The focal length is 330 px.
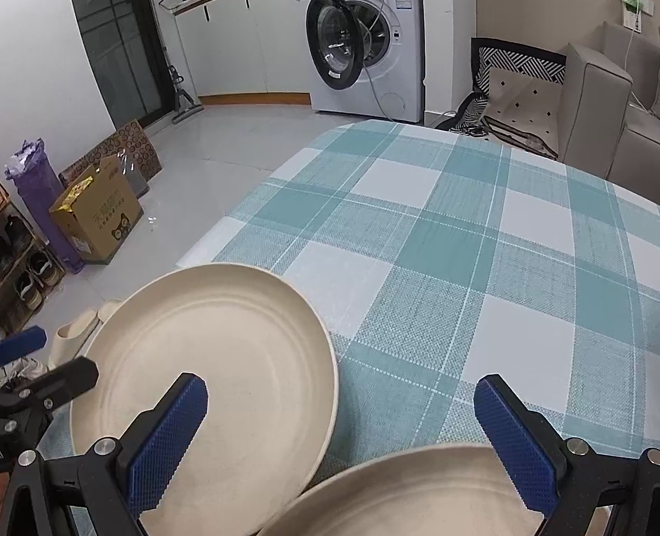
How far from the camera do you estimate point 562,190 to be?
294 millimetres

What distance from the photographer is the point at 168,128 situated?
2.05 meters

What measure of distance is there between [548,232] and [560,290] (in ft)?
0.23

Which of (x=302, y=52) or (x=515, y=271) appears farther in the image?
(x=302, y=52)

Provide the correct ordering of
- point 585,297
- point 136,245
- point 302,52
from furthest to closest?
point 302,52, point 136,245, point 585,297

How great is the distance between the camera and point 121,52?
1.53 m

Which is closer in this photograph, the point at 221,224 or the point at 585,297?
the point at 585,297

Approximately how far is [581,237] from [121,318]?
41.6 cm

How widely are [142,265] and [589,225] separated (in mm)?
1196

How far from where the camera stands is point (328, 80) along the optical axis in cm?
133.9

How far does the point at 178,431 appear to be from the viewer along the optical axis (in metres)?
0.08

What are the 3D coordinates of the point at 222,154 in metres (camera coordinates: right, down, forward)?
(-0.542, -0.576, 1.508)

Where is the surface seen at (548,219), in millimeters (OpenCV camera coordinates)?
(213, -50, 265)

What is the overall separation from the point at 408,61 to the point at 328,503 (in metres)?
1.53

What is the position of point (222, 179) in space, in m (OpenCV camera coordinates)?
(-0.464, -0.384, 1.316)

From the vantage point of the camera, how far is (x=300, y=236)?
28.7cm

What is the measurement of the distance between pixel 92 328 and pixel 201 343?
37.30 inches

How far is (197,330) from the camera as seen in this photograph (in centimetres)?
22.2

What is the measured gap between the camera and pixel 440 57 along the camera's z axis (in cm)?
113.9

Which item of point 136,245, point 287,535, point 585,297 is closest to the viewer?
point 287,535

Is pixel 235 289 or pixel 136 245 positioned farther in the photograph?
pixel 136 245

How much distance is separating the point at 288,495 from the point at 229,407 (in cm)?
7.3

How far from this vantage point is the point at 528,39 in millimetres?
1174
